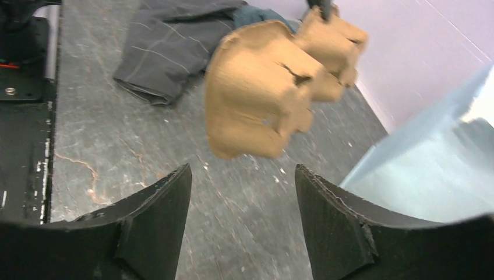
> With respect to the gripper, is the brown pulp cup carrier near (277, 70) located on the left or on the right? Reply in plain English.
I'm going with right.
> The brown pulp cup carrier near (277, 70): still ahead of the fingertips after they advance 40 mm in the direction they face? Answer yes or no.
Yes
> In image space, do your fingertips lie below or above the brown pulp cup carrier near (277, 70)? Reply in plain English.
The fingertips appear below the brown pulp cup carrier near (277, 70) in the picture.
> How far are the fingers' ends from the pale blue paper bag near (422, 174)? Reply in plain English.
The gap is 306 mm.
